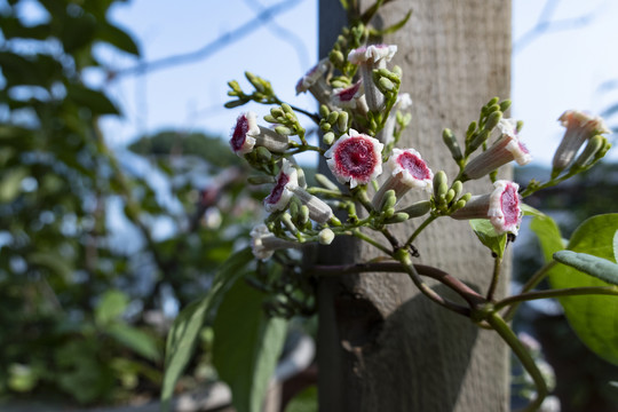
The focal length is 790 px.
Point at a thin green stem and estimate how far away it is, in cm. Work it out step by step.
Location: (529, 287)
Edge pixels: (505, 318), (552, 261)
Apparent size = √((552 - 505)² + (318 - 261)²) = 74 px
True size ≈ 1.4 cm
Distance = focal length × true size / apparent size = 790 × 1.4 / 74 = 14.9 cm
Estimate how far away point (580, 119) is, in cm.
13.8
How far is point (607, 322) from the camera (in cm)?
14.7
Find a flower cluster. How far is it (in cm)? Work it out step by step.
Location: (378, 155)
Edge pixels: (234, 151), (601, 155)
Apparent size = √((601 - 234)² + (155 - 151)²) = 367 px
True size ≈ 6.0 cm
Distance = focal length × true size / apparent size = 790 × 6.0 / 367 = 12.9 cm
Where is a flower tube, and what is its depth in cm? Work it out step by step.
Location: (496, 207)
Edge pixels: (451, 214), (520, 205)
Apparent size = √((520 - 451)² + (214 - 205)²) = 70 px
True size ≈ 1.1 cm
Distance = focal length × true size / apparent size = 790 × 1.1 / 70 = 12.4 cm
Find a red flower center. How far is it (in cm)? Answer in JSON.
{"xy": [356, 158], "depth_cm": 12.2}
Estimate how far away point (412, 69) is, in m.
0.16
